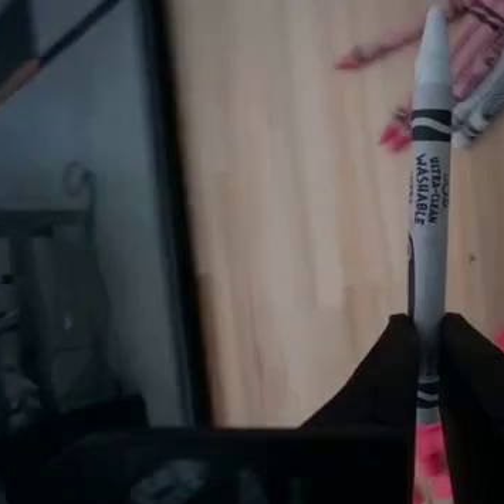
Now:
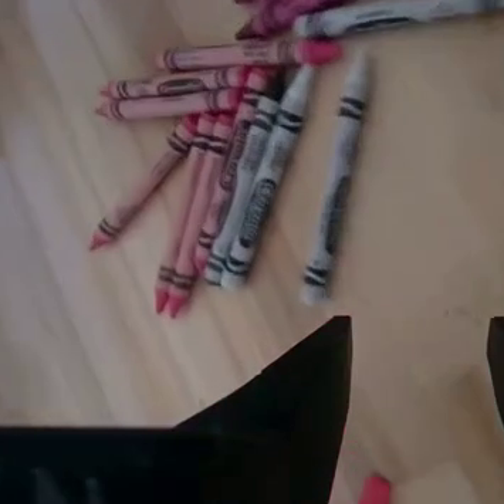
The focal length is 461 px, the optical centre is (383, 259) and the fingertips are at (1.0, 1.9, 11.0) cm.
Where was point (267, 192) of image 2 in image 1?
out of view
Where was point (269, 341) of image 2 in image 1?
[469, 201]
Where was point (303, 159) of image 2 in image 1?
out of view
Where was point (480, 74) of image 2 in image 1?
out of view
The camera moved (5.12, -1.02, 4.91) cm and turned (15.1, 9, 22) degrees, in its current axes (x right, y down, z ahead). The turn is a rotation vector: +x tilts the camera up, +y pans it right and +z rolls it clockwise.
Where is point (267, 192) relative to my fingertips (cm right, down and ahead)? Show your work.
Same point in image 1: out of view, so can't triangulate
Depth ≈ 17.9 cm
Right of the camera = (x − centre x) × depth ÷ focal length = (267 − 383) × 17.9 ÷ 461 = -4.5 cm
Down from the camera = (y − centre y) × depth ÷ focal length = (192 − 259) × 17.9 ÷ 461 = -2.6 cm
Offset = (right, down, depth) − fingertips = (-4.5, -2.6, 17.9) − (1.0, 1.9, 11.0) = (-5.5, -4.5, 6.9) cm
Would closing now pinch that exact spot? no
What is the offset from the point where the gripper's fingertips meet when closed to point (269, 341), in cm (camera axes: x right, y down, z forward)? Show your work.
Same point in image 1: (469, 201)
Lens distortion: small
Corrected for the turn = (469, 201) rotated by (-15.1, -9, -22) degrees = (392, 307)
Shift in x = 392 − 269 = 123 px
Pixels from centre = 392 − 383 = 9 px
Depth = (focal length × move right − pixels from centre × move ahead) ÷ shift = (461 × 5.12 − 9 × 4.91) ÷ 123 = (2360.32 − 44.19) ÷ 123 = 2316.13 ÷ 123 = 18.8 cm
Right of the camera = (x − centre x) × depth ÷ focal length = (269 − 383) × 18.8 ÷ 461 = -4.6 cm
Down from the camera = (y − centre y) × depth ÷ focal length = (341 − 259) × 18.8 ÷ 461 = 3.3 cm
Offset = (right, down, depth) − fingertips = (-4.6, 3.3, 18.8) − (1.0, 1.9, 11.0) = (-5.6, 1.4, 7.8) cm
Would closing now pinch that exact spot? no
